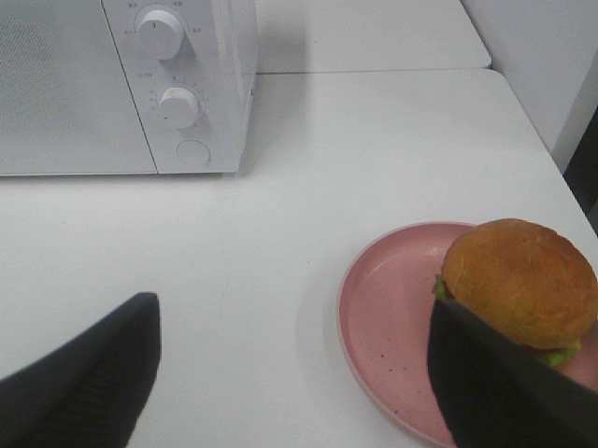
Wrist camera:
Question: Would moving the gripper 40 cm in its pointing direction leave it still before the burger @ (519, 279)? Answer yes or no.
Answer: No.

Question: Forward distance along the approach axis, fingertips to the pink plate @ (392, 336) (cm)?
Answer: 22.3

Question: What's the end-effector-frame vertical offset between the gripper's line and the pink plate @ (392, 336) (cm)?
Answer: down: 16.8

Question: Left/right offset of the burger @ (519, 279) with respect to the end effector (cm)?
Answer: right: 15.3

